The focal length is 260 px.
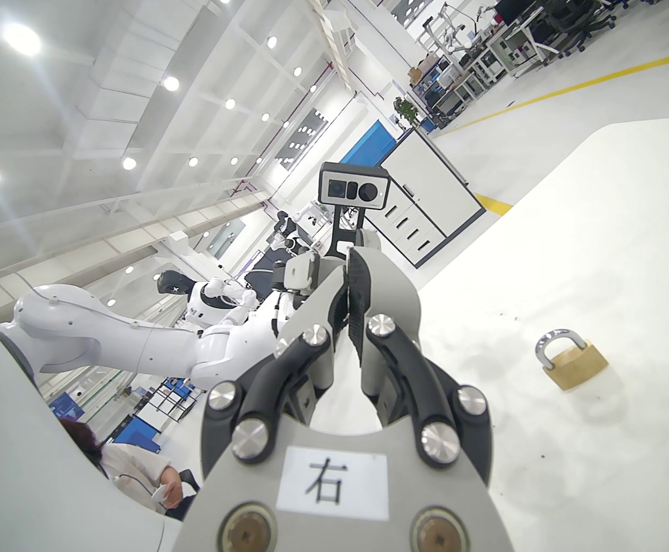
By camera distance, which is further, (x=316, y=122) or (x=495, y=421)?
(x=316, y=122)

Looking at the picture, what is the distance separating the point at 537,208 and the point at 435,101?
587.7 centimetres

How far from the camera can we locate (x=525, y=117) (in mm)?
2638

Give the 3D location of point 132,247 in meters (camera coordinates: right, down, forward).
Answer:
(-3.361, -0.480, 4.196)

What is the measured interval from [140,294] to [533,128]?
6993mm

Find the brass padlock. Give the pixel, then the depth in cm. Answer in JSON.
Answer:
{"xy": [573, 360], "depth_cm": 20.3}

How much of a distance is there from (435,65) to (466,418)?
6395mm

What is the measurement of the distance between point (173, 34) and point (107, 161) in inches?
72.57

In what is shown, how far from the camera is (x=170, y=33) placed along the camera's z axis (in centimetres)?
267.8

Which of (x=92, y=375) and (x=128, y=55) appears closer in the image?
(x=128, y=55)

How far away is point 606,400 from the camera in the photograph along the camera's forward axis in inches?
7.30

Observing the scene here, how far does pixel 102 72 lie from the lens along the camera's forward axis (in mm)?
2445

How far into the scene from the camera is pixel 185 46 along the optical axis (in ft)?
9.73

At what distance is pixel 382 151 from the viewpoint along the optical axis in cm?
188.9

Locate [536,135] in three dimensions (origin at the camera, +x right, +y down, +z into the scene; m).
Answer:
(1.892, -1.313, 2.206)

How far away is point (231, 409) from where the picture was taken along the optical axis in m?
0.07

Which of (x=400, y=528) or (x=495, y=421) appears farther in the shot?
(x=495, y=421)

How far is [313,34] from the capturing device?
15.256 feet
